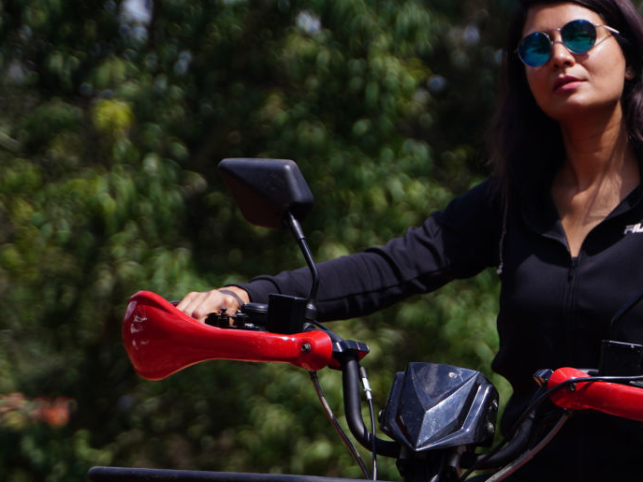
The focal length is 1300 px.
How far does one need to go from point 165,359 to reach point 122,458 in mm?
3453

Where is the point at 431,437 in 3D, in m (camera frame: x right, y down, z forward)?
(0.17, 0.31, 2.03)

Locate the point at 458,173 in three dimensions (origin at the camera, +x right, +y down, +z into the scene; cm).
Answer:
(68, -34, 646)

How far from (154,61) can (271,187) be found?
342cm

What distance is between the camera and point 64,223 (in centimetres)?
521

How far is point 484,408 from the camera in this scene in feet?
6.81

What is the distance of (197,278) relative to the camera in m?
5.37

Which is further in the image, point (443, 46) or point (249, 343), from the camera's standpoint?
point (443, 46)

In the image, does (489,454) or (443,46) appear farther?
(443,46)

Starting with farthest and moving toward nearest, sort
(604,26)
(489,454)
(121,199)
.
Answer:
(121,199), (604,26), (489,454)

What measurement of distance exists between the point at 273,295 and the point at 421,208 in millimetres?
3494

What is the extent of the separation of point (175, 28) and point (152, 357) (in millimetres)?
3608

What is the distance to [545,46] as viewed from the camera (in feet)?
8.44

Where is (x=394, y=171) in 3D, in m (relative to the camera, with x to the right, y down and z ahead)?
(0.32, -0.30, 5.70)

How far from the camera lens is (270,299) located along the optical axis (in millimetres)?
2245

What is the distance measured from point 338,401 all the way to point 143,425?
42.8 inches

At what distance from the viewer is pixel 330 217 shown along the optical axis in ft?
18.6

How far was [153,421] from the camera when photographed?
5715 mm

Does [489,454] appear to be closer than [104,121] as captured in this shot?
Yes

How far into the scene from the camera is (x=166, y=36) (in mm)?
5718

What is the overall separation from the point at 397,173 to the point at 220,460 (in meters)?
1.46

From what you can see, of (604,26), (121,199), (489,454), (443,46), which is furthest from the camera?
(443,46)

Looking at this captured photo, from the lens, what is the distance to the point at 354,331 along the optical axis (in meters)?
5.48
